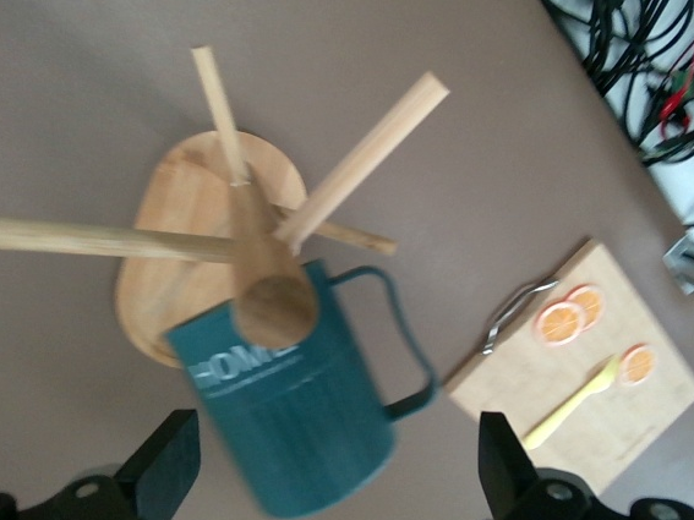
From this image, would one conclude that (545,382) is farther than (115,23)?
Yes

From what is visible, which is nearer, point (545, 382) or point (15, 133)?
point (15, 133)

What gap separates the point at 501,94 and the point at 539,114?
4.8 cm

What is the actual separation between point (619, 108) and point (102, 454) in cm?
62.7

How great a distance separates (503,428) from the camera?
0.135 meters

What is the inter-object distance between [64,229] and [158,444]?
74 millimetres

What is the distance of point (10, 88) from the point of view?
13.80 inches

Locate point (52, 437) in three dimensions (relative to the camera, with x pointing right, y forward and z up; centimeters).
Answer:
(-26.7, 44.0, -16.1)

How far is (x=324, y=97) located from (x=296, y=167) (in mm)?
64

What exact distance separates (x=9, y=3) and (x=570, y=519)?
433 millimetres

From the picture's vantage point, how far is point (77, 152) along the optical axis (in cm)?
37.4

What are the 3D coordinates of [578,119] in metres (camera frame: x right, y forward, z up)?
(0.236, 0.471, 0.144)

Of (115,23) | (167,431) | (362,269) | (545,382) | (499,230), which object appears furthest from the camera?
(545,382)

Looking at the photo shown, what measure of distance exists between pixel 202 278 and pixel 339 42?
0.233 m

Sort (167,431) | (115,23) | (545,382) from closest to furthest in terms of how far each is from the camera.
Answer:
1. (167,431)
2. (115,23)
3. (545,382)

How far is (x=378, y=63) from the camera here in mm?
408

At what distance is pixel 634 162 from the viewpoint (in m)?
0.504

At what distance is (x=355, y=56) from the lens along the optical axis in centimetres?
40.1

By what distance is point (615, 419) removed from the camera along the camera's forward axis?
0.606 metres

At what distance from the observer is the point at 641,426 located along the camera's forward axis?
0.626 metres

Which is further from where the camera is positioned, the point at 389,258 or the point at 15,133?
the point at 389,258

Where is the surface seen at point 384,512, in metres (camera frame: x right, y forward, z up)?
(0.047, 0.574, -0.308)

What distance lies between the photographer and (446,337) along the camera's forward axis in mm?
516
